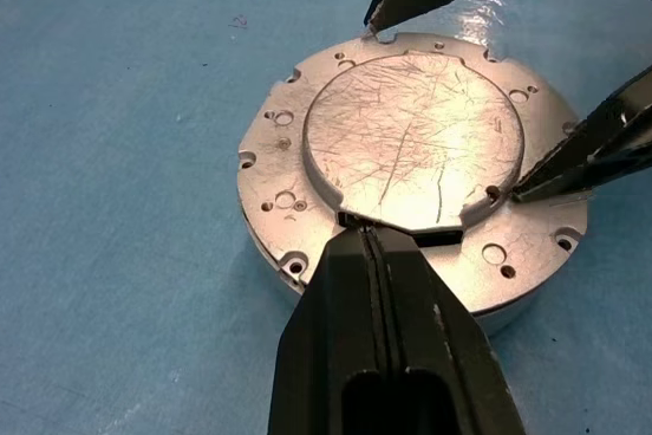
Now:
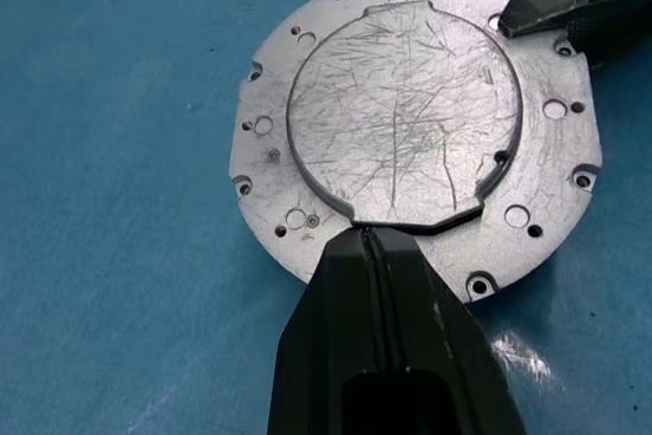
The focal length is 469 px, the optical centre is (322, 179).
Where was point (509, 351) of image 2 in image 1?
hidden
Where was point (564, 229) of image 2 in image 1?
moved
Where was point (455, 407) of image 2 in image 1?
on the gripper
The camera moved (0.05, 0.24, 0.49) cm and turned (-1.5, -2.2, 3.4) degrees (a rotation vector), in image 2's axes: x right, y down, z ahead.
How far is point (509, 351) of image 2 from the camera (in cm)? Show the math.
In image 1: hidden, so can't triangulate
Depth by eye ≈ 12.4 cm
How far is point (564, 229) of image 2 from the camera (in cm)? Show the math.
In image 1: it moved, so can't triangulate
Depth by eye ≈ 10.0 cm
